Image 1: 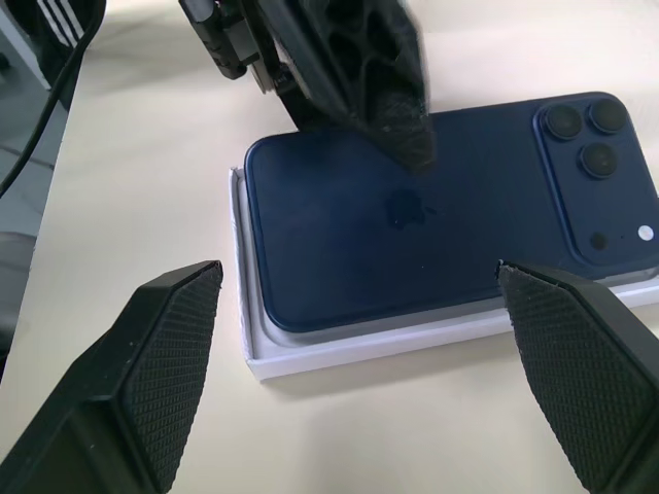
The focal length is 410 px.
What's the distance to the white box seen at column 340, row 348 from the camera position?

Maybe 5.5 inches.

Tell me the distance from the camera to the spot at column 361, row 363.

5.6 inches, roughly.

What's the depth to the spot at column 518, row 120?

It's roughly 6.3 inches from the lens.

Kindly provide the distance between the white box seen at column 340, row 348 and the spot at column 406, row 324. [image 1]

Roughly 1.0 inches.

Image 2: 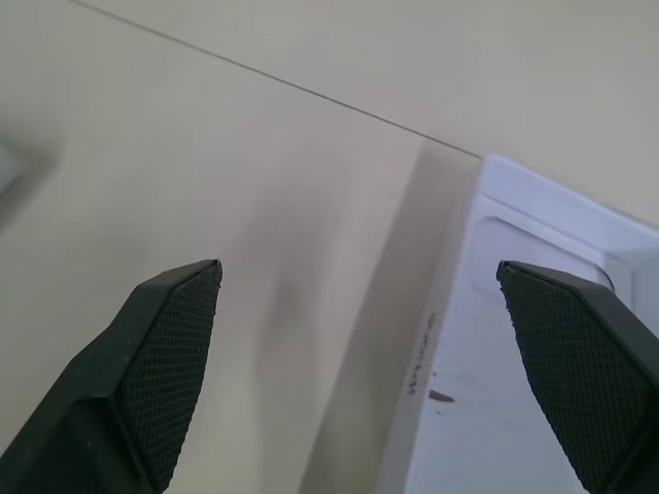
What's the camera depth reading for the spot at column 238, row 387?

About 4.9 inches from the camera.

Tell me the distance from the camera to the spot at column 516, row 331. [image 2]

I'd say 3.6 inches.

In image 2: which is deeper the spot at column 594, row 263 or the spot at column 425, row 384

The spot at column 594, row 263 is further.

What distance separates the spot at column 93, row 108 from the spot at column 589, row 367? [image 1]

Just about 9.8 inches.

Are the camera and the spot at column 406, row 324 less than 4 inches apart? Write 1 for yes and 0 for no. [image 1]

0

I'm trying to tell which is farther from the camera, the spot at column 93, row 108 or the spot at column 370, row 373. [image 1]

The spot at column 93, row 108 is the farther one.

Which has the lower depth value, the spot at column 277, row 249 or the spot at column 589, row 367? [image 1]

The spot at column 589, row 367, it seems.

